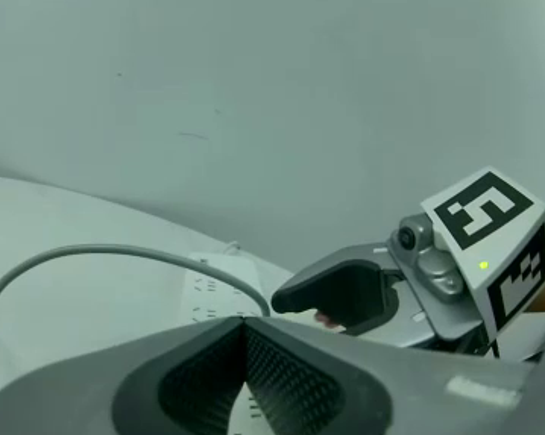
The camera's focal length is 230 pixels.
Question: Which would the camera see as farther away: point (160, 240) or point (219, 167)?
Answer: point (219, 167)

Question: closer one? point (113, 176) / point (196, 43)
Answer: point (196, 43)

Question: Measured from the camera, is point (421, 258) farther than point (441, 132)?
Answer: no

